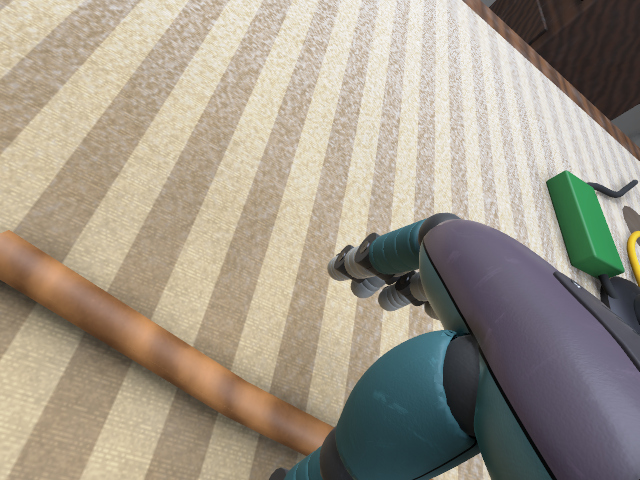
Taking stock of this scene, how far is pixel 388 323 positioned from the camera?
0.341 meters

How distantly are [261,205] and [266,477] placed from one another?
0.595 feet

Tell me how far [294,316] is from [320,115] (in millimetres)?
211

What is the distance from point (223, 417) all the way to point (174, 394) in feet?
0.102

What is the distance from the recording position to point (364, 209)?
0.386m

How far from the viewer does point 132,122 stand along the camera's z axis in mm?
291

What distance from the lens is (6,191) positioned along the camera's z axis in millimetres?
228

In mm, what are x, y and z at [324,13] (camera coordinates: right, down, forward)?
(5, -269, 501)

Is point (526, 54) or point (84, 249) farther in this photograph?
point (526, 54)

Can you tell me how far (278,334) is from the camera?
0.282 m

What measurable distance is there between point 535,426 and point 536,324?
0.021 metres

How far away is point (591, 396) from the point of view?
2.74 inches

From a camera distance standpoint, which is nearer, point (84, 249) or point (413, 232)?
point (413, 232)

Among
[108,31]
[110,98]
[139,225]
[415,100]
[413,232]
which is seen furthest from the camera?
[415,100]

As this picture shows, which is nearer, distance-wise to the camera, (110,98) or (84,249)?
(84,249)

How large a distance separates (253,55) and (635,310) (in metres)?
0.579

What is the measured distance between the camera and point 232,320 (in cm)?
26.8

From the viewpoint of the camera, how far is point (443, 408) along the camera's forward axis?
3.55 inches

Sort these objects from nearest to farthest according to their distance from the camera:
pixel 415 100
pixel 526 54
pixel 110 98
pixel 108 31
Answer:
1. pixel 110 98
2. pixel 108 31
3. pixel 415 100
4. pixel 526 54

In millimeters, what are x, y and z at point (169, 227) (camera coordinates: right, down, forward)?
(-97, -8, 272)

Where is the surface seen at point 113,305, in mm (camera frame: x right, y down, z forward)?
(-105, 33, 213)

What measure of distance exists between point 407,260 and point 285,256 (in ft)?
0.555

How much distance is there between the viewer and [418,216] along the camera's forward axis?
427 millimetres
